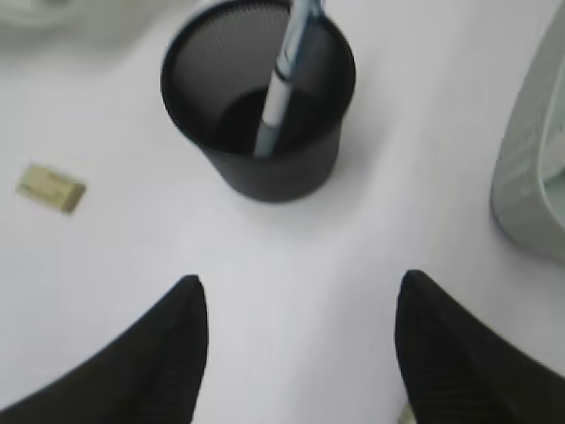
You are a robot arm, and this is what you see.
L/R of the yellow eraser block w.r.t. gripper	Left
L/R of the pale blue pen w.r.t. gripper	Left
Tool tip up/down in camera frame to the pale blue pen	Up
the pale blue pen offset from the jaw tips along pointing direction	12.9 centimeters
